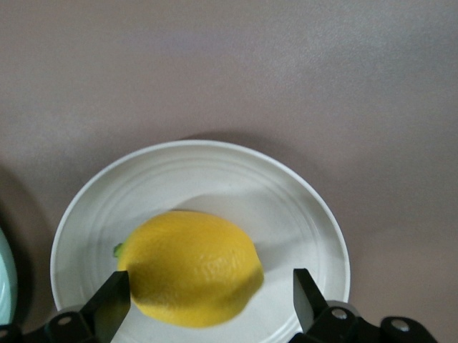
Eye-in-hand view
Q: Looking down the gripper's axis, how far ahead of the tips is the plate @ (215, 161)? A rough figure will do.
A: Approximately 2 cm.
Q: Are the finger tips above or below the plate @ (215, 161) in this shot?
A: Below.
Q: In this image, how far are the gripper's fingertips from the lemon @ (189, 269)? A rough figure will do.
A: Approximately 3 cm.
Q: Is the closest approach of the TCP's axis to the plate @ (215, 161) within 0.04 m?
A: No.
